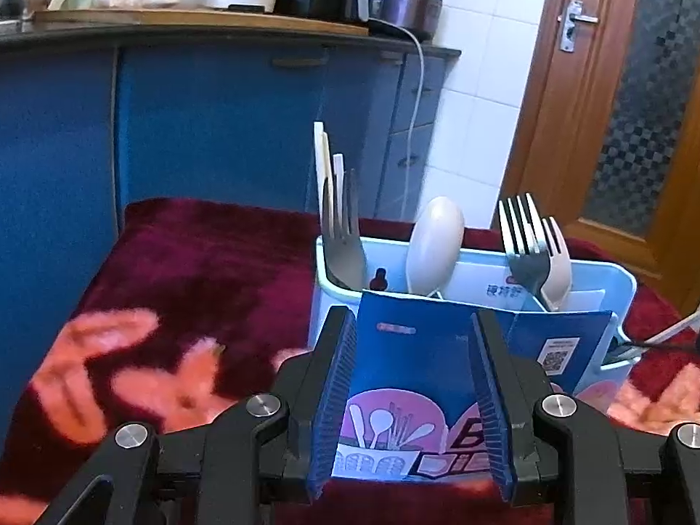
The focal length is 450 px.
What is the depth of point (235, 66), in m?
0.626
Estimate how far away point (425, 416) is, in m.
0.194
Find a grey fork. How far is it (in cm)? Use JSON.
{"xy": [343, 245], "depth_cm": 21.6}
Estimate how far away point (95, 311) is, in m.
0.262
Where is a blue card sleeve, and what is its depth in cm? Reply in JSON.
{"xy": [420, 361], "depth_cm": 18.4}
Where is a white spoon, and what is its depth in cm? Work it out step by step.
Position in the image: (434, 245)
Edges: (409, 240), (460, 253)
Span in pixels = sqrt((460 - 409)^2 + (253 - 240)^2) = 53 px
True span ≈ 2.8 cm
Distance from the camera = focal length * true span / span in pixels = 450 * 2.8 / 53 = 23.8 cm
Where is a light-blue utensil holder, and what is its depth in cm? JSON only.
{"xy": [616, 281], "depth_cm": 27.0}
